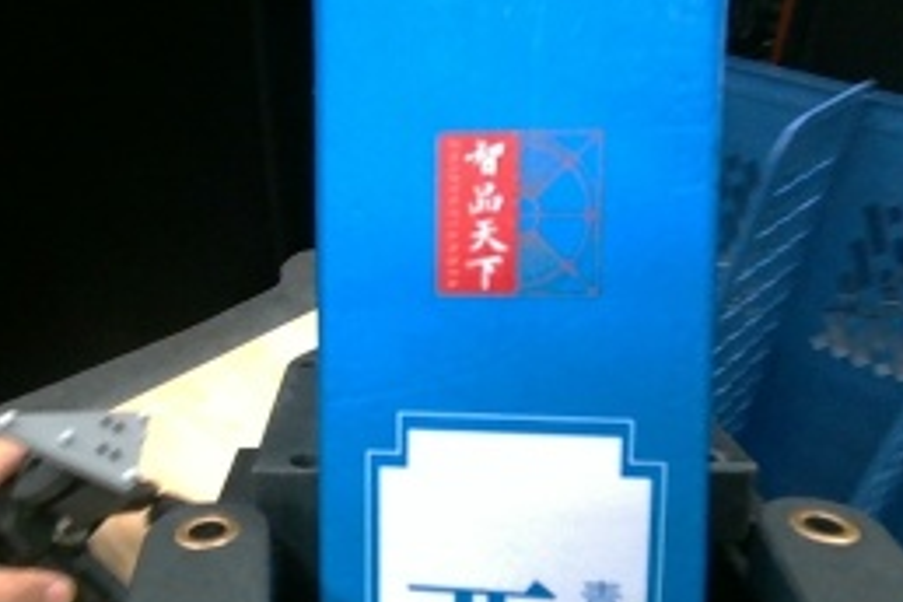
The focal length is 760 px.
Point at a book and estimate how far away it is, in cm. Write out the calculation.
Position in the image: (519, 365)
Endpoints: (320, 346), (708, 346)
Size in the image = 708 - 320 = 388 px
True size: about 3.4 cm
Depth = focal length * true size / size in the image = 760 * 3.4 / 388 = 6.7 cm
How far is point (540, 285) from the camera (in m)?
0.065
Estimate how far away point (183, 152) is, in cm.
147.7
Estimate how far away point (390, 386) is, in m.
0.069
